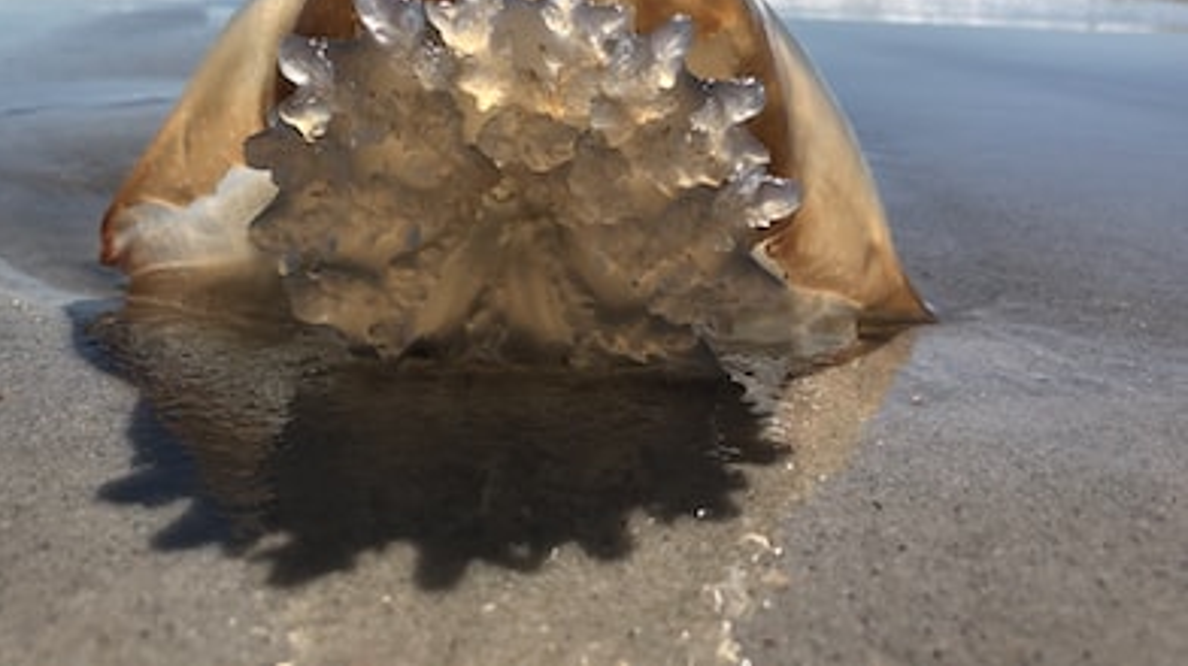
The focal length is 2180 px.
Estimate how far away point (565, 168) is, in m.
0.481
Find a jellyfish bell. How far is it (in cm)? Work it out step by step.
Pixel: (516, 143)
Endpoints: (171, 119), (868, 174)
Size in the image = √((868 − 171)² + (174 − 119)²) = 699 px
True size ≈ 16.0 cm
Distance from the camera = focal length × true size / size in the image = 2180 × 16.0 / 699 = 49.9 cm
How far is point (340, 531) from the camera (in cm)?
45.9
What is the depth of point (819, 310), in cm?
59.6
